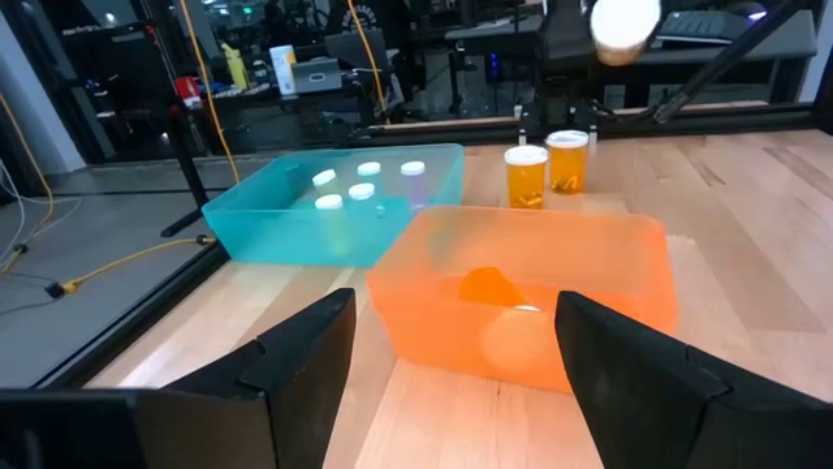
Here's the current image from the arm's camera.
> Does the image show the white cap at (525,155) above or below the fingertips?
above
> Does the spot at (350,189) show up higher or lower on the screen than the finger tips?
higher
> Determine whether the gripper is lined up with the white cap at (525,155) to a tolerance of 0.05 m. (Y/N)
N
